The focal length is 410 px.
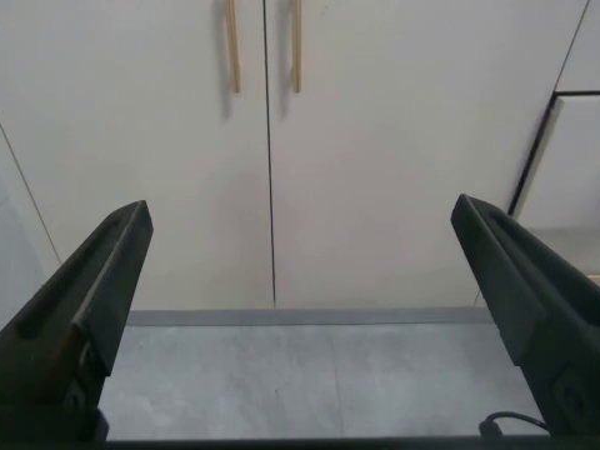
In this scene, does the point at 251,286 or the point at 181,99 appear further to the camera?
the point at 251,286

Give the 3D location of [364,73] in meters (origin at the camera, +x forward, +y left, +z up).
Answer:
(0.566, -0.087, 0.208)

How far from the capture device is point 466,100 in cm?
59.9

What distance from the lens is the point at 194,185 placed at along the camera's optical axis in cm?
65.5

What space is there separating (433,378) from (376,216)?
0.396 m

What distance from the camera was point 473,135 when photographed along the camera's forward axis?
0.634 meters

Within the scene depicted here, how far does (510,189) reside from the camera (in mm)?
700

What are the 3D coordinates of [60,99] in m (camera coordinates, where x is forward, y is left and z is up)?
(0.553, 0.339, 0.178)

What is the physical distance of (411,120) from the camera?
613 millimetres

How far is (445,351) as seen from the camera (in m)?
0.914

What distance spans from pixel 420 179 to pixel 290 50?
295 millimetres

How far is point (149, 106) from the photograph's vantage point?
0.570 meters

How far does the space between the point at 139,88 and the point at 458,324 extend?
32.89 inches

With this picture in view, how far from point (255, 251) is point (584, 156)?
56.6 cm

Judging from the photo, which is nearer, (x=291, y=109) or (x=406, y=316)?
(x=291, y=109)

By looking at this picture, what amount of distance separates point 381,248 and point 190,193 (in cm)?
36.1

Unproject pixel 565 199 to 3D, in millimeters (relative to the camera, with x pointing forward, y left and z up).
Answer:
(725, -456, 44)

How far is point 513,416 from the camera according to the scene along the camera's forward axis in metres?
0.800

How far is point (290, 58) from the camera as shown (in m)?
0.546

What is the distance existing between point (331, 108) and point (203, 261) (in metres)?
0.371

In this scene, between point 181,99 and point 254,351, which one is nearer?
point 181,99
